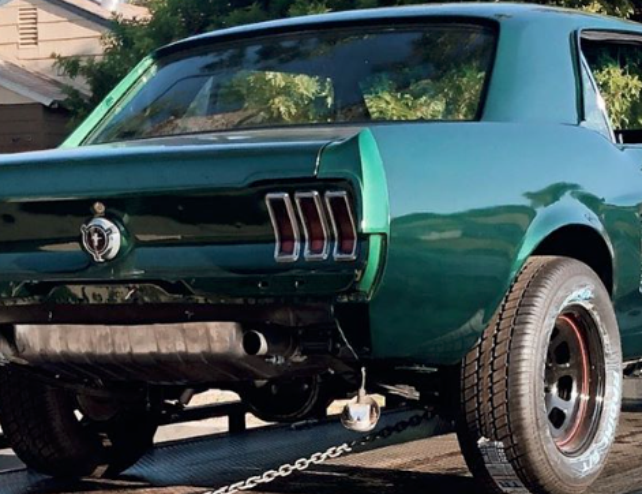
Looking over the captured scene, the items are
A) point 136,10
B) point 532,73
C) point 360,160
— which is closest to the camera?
point 360,160

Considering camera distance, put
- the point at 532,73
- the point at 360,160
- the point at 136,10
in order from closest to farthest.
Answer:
1. the point at 360,160
2. the point at 532,73
3. the point at 136,10

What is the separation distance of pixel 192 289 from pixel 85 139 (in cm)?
134

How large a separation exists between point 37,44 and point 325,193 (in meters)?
25.3

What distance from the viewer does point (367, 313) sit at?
395 centimetres

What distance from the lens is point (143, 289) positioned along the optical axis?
4.13m

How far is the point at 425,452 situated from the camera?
18.3 feet

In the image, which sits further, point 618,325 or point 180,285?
point 618,325

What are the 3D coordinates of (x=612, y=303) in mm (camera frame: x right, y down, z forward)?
(894, 173, 4879)

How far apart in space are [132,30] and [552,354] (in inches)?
638

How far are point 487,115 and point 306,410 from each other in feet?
3.89

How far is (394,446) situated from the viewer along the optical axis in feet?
18.9

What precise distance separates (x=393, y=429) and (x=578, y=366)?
0.76 metres

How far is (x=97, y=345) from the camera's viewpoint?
430 cm

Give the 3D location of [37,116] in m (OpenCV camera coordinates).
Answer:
(-4.22, -1.94, 23.92)

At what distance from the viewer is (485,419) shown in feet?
13.9

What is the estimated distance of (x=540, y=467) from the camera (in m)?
4.25

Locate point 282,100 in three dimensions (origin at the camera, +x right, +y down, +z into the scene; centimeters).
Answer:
(-12, -45, 496)

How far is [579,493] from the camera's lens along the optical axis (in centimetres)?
442

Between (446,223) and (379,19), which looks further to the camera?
(379,19)

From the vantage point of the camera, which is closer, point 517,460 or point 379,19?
point 517,460

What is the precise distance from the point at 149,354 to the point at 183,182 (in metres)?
0.49

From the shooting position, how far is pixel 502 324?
4.25 meters
